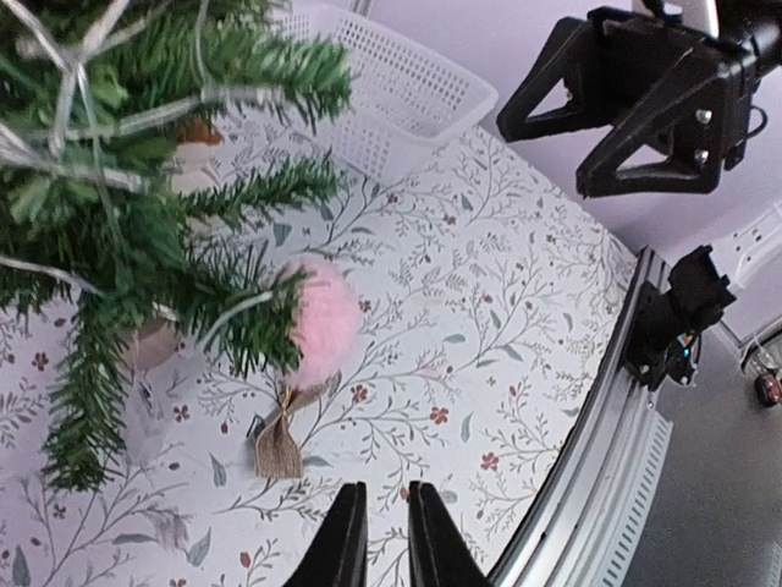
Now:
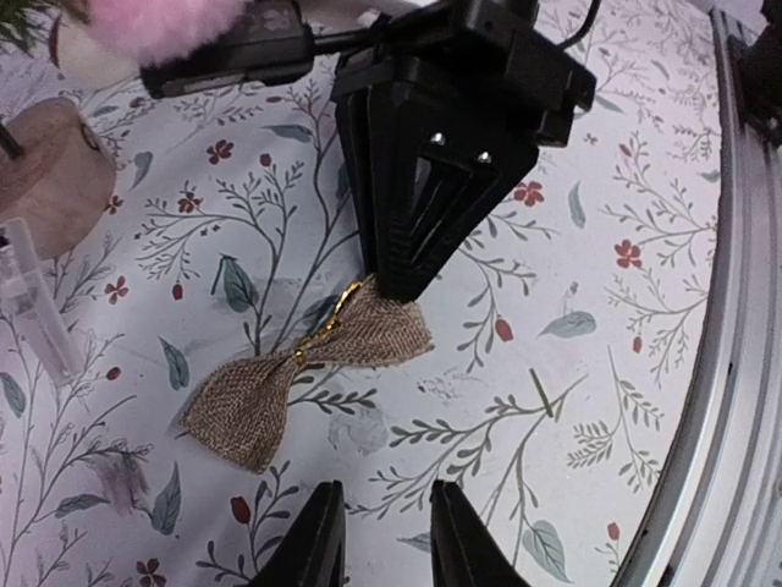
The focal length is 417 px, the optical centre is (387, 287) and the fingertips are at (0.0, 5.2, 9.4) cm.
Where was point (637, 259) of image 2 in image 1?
[494, 465]
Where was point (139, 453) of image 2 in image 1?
[186, 517]
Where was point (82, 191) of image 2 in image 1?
[167, 344]
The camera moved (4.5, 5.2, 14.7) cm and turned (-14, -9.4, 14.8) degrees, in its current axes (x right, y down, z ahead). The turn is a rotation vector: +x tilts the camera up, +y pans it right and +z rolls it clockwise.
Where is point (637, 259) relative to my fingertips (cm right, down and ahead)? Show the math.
Same point in image 1: (494, 465)
Lens distortion: too large to triangulate
Estimated depth ~ 19.3 cm
Right of the camera ~ 13.2 cm
Down from the camera ~ -1.5 cm
Offset = (right, down, depth) - fingertips = (13.2, -1.5, 19.3) - (0.0, 5.2, 9.4) = (13.2, -6.7, 9.9) cm
Between the fingers? no
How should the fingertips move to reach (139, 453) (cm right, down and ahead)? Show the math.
Same point in image 1: (186, 517)
Lens distortion: noticeable, but triangulation still works here
Corrected for the turn = (186, 517) rotated by (14, 9.4, -14.8) degrees = (322, 419)
Parallax in x = 322 - 139 = 183 px
Pixels from centre = 322 - 387 = -65 px
Depth = (focal length * move right - pixels from centre * move ahead) / parallax = (417 * 4.5 - (-65) * 14.7) / 183 = (1876.5 - (-955.5)) / 183 = 2832 / 183 = 15.5 cm
Right of the camera ~ -11.1 cm
Down from the camera ~ 7.4 cm
Offset = (right, down, depth) - fingertips = (-11.1, 7.4, 15.5) - (0.0, 5.2, 9.4) = (-11.1, 2.2, 6.1) cm
Between the fingers? no
